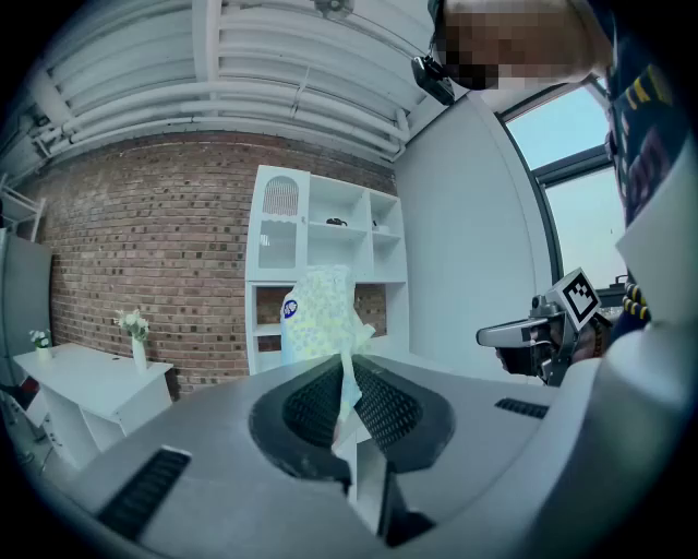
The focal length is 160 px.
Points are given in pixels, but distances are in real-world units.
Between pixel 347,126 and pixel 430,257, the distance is 1.342 metres.
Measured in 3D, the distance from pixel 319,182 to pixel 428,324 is 1.414 metres.
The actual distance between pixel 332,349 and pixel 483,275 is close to 1.290 metres.
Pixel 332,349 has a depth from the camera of 0.107 metres.
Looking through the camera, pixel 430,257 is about 1.356 metres away.
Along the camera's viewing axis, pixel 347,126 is 1.107 metres out.
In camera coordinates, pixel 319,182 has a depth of 0.978 metres.
